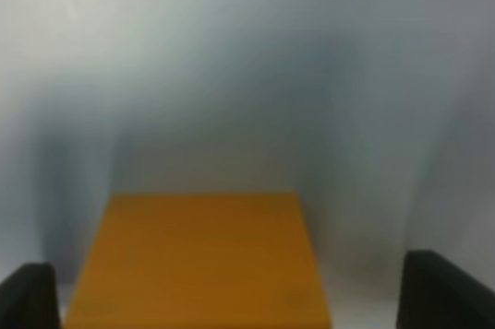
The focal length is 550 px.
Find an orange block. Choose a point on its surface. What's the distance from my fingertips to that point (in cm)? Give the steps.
Where the fingertips would meet: at (222, 288), depth ≈ 12.0 cm
Orange block: at (201, 277), depth ≈ 9.2 cm
Forward = object depth − fingertip depth = 9.2 − 12.0 = -2.8 cm
Right of the fingertips ≈ -0.5 cm
Down from the fingertips ≈ -0.9 cm
Distance = √(forward² + right² + down²) = √((-2.8)² + (-0.5)² + (-0.9)²) = 3.0 cm
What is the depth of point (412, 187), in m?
0.115
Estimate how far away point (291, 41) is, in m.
0.105
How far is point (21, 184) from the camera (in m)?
0.116
